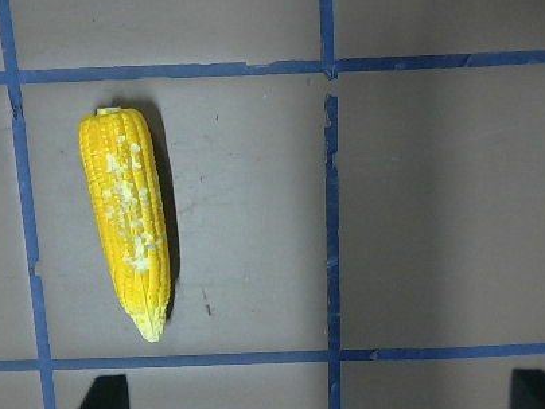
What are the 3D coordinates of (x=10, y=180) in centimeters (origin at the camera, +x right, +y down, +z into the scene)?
(-20.6, -1.9, 48.7)

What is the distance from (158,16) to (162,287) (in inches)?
8.08

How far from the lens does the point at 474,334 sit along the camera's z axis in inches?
20.60

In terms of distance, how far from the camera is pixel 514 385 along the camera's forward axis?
0.145 m

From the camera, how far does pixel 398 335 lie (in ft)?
1.718

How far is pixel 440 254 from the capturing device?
504mm

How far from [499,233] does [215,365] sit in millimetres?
256

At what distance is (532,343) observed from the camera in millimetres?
525

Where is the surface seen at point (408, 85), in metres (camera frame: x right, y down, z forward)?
(0.103, -0.090, 0.465)

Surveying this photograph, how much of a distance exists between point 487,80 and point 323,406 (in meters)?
0.301

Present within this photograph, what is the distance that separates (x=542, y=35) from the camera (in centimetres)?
45.5

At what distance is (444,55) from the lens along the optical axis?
45.9cm

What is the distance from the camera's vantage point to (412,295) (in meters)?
0.513

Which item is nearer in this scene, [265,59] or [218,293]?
[265,59]

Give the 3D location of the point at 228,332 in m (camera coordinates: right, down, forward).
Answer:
(-0.037, 0.106, 0.523)

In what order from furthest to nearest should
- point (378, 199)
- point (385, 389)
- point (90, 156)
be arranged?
point (385, 389) > point (378, 199) > point (90, 156)

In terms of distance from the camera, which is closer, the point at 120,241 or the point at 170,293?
the point at 120,241

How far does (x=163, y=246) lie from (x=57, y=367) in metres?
0.154

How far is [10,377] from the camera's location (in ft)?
1.753

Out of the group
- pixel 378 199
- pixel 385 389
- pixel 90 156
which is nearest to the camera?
pixel 90 156

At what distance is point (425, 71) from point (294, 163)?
121 millimetres

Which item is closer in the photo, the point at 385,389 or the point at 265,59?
the point at 265,59

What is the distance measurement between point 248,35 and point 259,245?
0.542 ft
